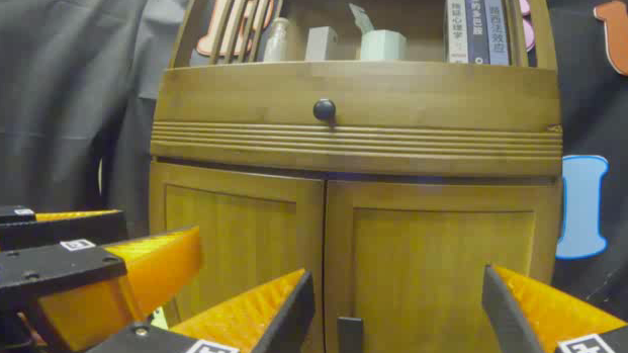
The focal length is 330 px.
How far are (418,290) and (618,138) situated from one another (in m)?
0.87

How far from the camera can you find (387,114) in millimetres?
329

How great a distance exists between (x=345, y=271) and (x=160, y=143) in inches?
12.18

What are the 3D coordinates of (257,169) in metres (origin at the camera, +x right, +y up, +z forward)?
(-0.068, 0.008, 0.386)

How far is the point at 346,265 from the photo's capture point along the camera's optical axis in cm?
35.3

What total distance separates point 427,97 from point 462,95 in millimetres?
39

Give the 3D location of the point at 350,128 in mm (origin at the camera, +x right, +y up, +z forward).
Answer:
(38, 57, 341)

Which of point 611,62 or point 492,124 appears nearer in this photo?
point 492,124

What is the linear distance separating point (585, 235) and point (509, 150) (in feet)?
2.38

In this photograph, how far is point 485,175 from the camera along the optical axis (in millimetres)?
302

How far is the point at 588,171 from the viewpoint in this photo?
27.10 inches

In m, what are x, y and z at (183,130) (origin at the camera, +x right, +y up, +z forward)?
(-0.178, 0.062, 0.413)

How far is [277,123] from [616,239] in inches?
39.21

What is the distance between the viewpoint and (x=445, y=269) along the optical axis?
0.33 metres

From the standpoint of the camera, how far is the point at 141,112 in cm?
97.5

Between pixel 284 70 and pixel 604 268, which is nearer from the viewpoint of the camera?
pixel 284 70

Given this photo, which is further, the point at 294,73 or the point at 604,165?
the point at 604,165

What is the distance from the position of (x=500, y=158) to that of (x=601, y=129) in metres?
0.76

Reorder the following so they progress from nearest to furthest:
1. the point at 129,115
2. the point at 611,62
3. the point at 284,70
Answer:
the point at 284,70, the point at 611,62, the point at 129,115

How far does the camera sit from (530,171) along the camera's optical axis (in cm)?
28.5

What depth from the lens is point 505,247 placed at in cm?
30.6

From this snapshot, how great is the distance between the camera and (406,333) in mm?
342

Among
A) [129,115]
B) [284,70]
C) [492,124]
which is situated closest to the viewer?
[492,124]
